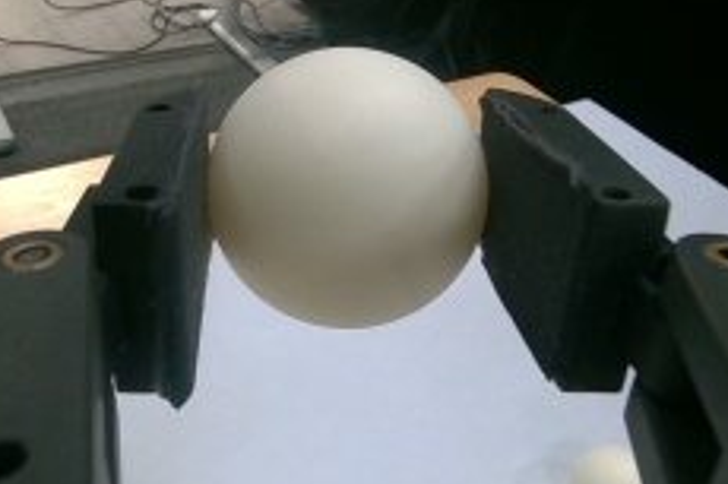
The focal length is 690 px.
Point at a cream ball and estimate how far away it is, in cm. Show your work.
Pixel: (346, 188)
Edges: (291, 314), (401, 61)
Size in the image = √((401 - 291)² + (314 - 61)²) = 276 px
Actual size ≈ 4.4 cm
Depth = focal length · actual size / size in the image = 690 · 4.4 / 276 = 11.0 cm
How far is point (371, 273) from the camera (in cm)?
10.3
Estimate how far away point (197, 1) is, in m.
2.394
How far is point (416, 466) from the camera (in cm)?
33.3
